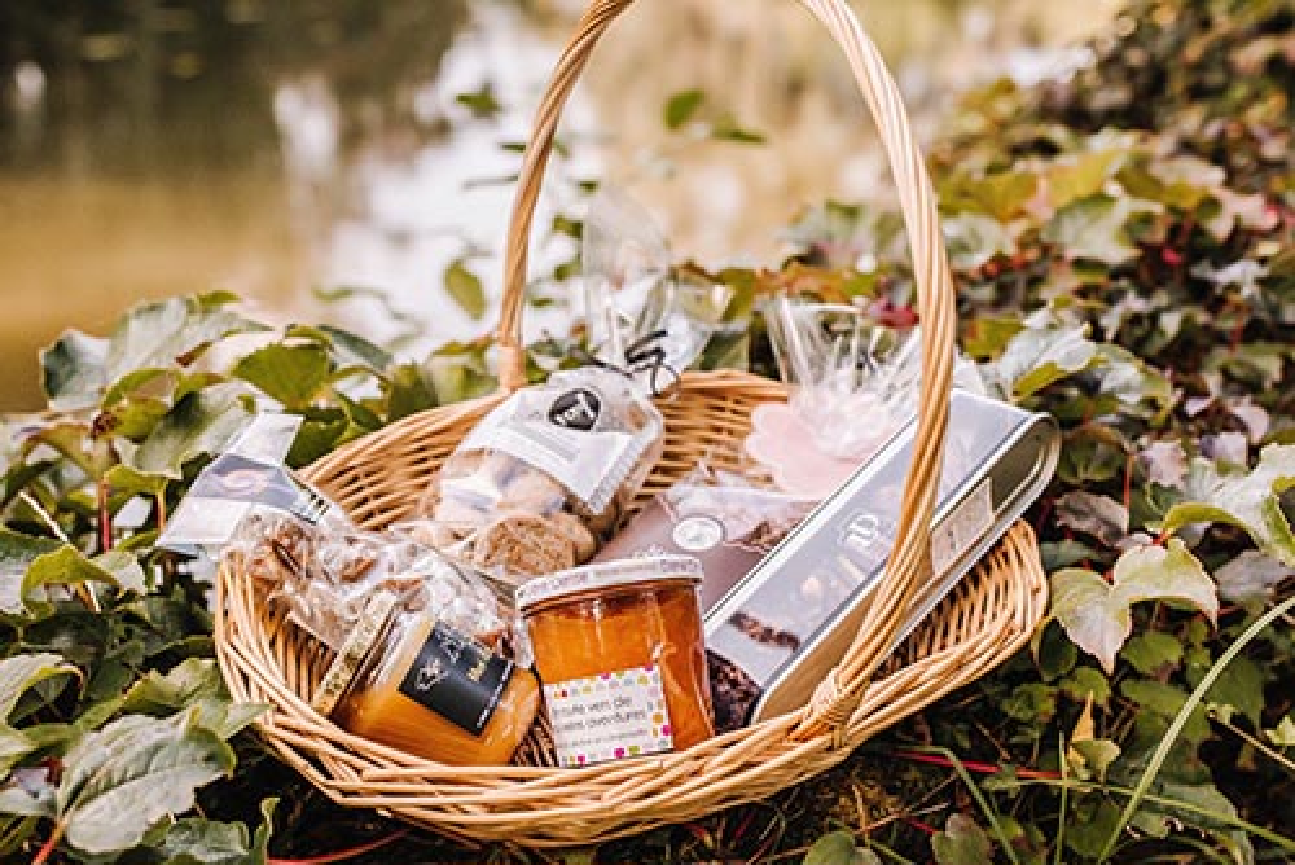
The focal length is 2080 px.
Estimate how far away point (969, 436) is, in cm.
99.3
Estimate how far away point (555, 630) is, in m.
0.878
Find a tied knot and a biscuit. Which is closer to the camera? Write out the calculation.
Tied knot: at (643, 363), depth ≈ 112.8 cm
Biscuit: at (521, 547), depth ≈ 99.9 cm
Comparison: 99.9 < 112.8
Answer: biscuit
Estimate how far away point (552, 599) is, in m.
0.873
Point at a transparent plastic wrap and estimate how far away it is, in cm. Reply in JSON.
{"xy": [573, 418], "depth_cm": 105.6}
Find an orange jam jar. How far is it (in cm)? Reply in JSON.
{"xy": [428, 690], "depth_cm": 87.7}
